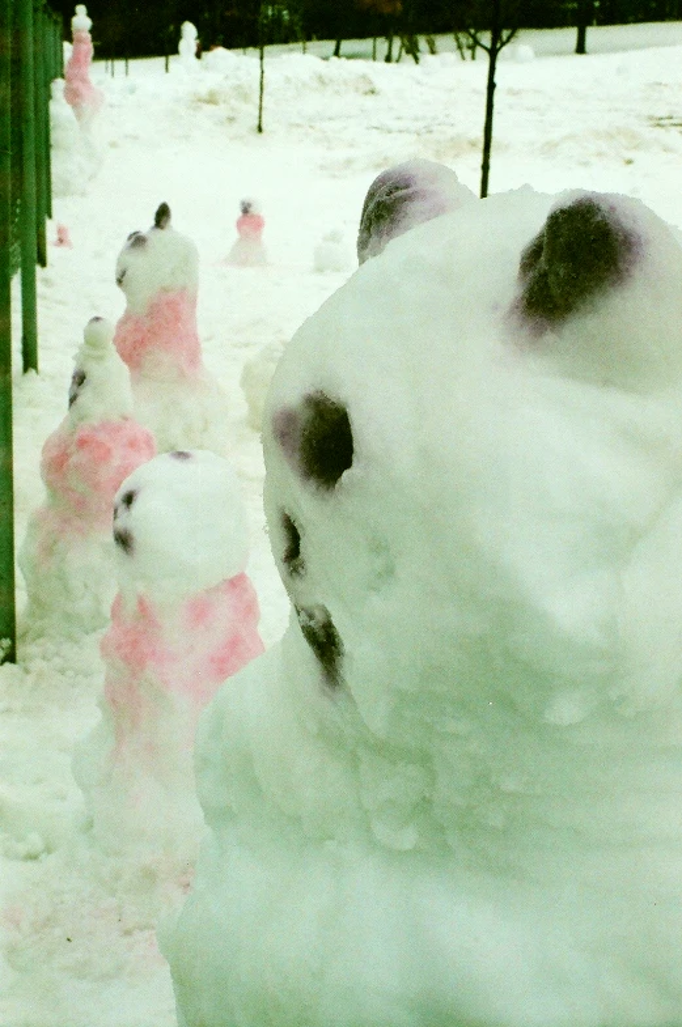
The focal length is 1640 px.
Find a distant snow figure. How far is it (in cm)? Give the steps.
Location: (165, 646)
Edges: (134, 847), (200, 450)
Apparent span = √((200 − 134)² + (847 − 450)²) = 402 px
True span ≈ 115.4 cm
Distance from the camera = focal length × true span ÷ apparent span = 1640 × 115.4 ÷ 402 = 470.8 cm
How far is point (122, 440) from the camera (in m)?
5.61
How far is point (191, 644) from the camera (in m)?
4.68
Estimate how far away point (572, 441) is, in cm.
286.1
